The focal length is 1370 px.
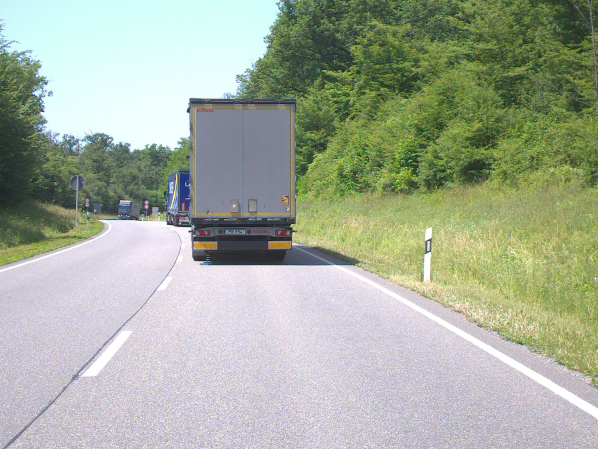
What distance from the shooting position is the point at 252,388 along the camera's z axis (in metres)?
11.2

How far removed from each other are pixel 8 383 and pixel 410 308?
30.3 ft

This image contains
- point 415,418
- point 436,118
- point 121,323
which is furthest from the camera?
point 436,118

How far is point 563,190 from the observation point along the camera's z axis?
42.9 metres

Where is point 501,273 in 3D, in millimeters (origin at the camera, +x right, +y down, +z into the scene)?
(3961, 953, 26764)

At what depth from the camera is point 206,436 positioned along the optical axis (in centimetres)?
883

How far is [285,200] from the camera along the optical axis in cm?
3195

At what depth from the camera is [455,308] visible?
1963cm

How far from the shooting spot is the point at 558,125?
176 ft

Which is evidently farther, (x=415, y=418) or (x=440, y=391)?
(x=440, y=391)

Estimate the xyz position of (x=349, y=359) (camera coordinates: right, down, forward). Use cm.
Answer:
(49, 130, 1323)

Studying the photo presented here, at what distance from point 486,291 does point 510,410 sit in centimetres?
1321

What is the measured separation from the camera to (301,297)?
2165 centimetres

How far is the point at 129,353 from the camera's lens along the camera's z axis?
13.7 meters

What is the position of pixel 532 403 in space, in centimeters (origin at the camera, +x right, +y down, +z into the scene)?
(179, 136, 1050)

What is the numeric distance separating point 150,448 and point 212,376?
3420 millimetres

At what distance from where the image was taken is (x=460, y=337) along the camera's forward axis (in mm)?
15499

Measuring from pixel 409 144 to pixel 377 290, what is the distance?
45.4m

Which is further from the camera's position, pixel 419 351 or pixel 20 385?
pixel 419 351

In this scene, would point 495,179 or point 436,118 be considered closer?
point 495,179

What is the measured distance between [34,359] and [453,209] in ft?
135

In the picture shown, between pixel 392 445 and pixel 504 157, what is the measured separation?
52679 mm

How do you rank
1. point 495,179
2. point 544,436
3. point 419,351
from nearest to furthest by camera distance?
point 544,436, point 419,351, point 495,179
